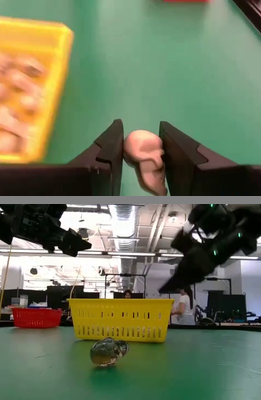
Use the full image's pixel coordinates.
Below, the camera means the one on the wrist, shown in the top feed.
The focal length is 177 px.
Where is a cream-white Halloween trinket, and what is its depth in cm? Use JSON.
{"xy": [143, 155], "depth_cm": 8.5}
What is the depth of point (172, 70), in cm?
27.3
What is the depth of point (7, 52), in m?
0.229
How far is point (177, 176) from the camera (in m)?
0.073
